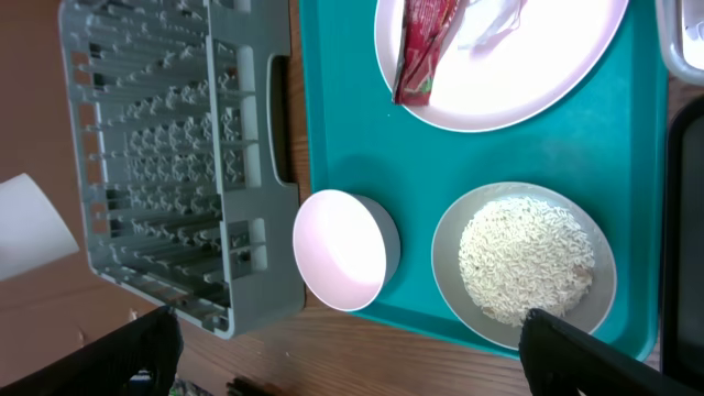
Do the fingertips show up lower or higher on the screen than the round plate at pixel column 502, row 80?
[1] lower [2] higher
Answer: 1
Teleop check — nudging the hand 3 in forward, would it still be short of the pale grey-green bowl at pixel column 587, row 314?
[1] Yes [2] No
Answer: 1
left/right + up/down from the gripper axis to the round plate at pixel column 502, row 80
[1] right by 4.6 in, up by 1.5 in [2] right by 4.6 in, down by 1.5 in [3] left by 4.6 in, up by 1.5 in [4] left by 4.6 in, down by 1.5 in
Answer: 1
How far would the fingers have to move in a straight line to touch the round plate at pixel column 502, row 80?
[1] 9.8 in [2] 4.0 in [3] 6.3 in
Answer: 1
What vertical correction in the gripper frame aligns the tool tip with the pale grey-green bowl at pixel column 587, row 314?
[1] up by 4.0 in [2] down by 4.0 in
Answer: 2
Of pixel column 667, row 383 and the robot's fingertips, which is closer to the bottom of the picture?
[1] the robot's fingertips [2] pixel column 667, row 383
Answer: 2
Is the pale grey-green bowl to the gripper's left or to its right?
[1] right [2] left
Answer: 1
